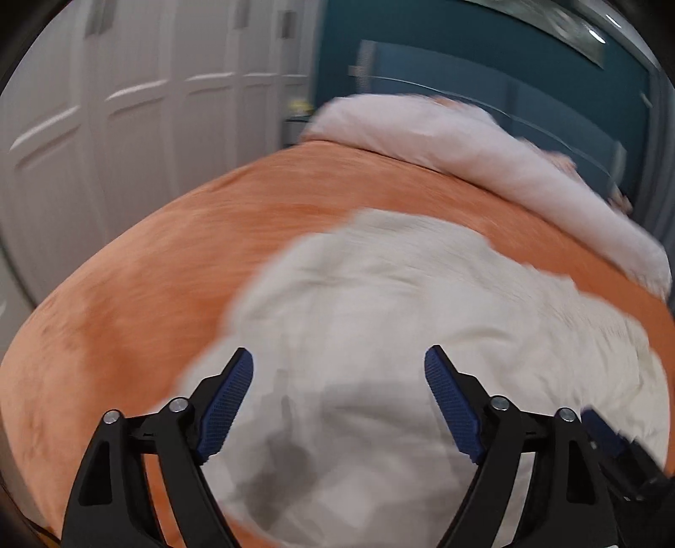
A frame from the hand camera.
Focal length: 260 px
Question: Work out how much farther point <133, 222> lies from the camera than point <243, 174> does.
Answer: 29.1 cm

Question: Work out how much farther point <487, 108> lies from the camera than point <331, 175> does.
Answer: 56.0 cm

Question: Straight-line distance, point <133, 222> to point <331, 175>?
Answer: 87.8 cm

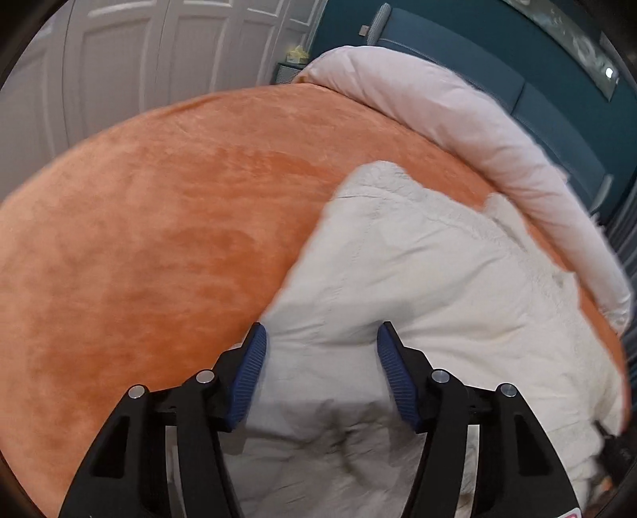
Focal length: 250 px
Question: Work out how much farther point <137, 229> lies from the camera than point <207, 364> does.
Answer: 2.9 cm

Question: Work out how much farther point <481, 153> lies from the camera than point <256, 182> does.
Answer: 30.3 cm

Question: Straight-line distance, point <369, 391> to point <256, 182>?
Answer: 17.9 cm

